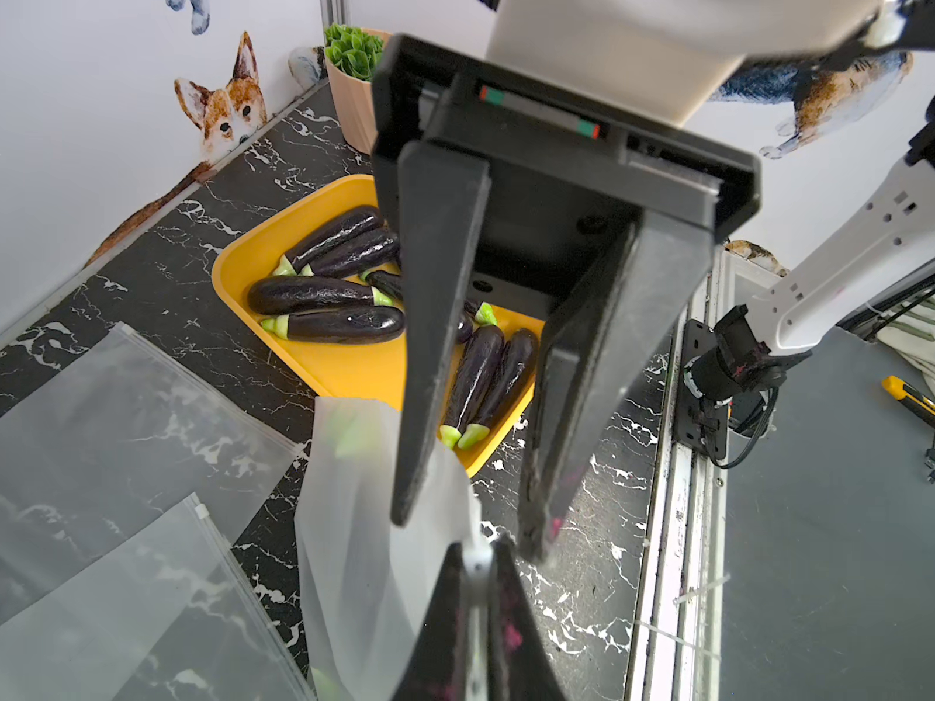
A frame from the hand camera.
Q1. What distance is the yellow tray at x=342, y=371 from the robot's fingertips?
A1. 39.1 cm

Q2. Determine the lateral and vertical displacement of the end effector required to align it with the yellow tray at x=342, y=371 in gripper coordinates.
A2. left 15.8 cm / down 14.5 cm

